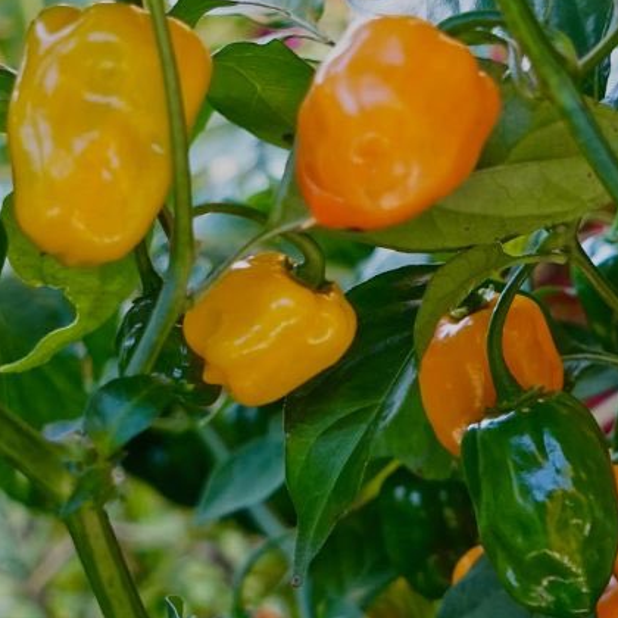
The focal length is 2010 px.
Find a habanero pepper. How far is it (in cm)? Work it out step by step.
Location: (96, 127)
Endpoints: (69, 262), (119, 3)
Apparent size = √((119 - 69)² + (262 - 3)²) = 264 px
Real size ≈ 4.6 cm
Depth = focal length · real size / apparent size = 2010 · 4.6 / 264 = 35.0 cm
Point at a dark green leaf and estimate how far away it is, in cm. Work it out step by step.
Location: (353, 406)
Endpoints: (295, 571), (409, 268)
Apparent size = √((409 - 295)² + (571 - 268)²) = 324 px
Real size ≈ 6.5 cm
Depth = focal length · real size / apparent size = 2010 · 6.5 / 324 = 40.3 cm
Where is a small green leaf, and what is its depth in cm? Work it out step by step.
Location: (72, 284)
Endpoints: (2, 205), (99, 325)
Apparent size = √((99 - 2)² + (325 - 205)²) = 154 px
Real size ≈ 3.2 cm
Depth = focal length · real size / apparent size = 2010 · 3.2 / 154 = 41.8 cm
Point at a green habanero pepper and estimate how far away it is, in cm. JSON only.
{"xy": [546, 502], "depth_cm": 38.3}
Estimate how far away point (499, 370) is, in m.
0.398
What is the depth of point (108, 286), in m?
0.409
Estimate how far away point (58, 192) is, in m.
0.347
